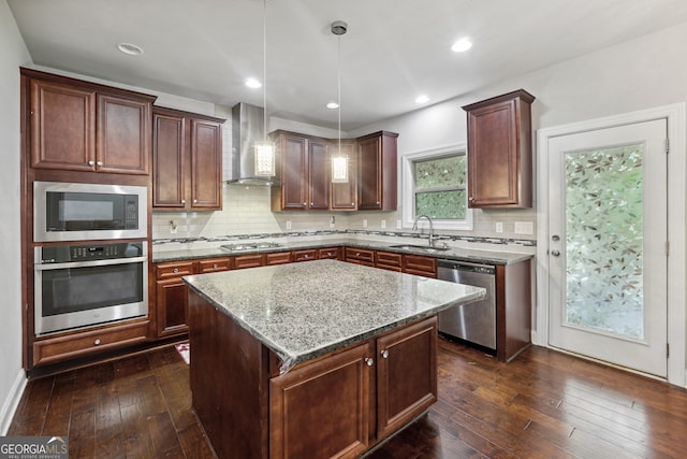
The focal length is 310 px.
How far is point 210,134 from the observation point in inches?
148

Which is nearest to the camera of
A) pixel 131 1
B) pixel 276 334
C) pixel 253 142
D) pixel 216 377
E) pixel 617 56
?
pixel 276 334

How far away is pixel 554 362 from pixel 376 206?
9.08 feet

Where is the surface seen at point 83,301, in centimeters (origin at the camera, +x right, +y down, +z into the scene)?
(-227, 63, 274)

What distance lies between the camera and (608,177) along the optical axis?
9.15ft

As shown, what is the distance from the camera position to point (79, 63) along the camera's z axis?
118 inches

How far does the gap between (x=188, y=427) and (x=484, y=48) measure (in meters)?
3.68

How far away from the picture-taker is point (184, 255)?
10.9 feet

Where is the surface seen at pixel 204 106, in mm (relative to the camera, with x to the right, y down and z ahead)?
(-1776, -1564, 4023)

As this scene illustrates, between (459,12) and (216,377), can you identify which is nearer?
(216,377)

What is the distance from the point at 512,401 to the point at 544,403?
21 cm

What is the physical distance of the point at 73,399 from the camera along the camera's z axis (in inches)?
90.0

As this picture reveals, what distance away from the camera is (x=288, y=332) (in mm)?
1124

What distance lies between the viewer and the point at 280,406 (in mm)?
1227

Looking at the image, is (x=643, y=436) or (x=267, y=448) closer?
(x=267, y=448)

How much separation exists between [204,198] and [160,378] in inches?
77.4

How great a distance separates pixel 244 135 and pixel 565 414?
4174 mm

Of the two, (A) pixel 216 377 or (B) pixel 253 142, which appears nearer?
(A) pixel 216 377

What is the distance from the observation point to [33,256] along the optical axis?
2.51 metres

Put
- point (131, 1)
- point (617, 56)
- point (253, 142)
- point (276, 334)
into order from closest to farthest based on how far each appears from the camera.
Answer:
point (276, 334)
point (131, 1)
point (617, 56)
point (253, 142)

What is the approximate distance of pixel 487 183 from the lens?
3.28 meters

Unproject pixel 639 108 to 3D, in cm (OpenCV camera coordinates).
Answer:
(247, -101, 263)

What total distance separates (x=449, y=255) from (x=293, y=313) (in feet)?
7.69
